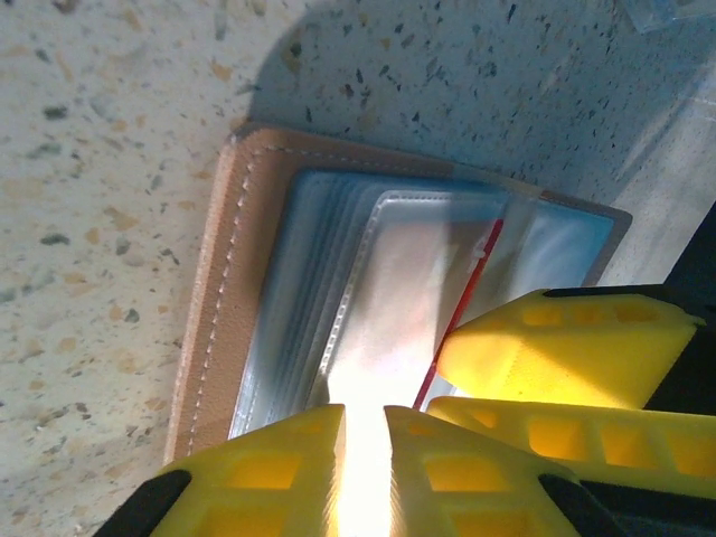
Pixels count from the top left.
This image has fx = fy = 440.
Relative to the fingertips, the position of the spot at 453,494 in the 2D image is lower.
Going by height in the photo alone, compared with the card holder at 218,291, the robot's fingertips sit lower.
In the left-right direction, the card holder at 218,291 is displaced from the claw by 2.4 cm to the left.
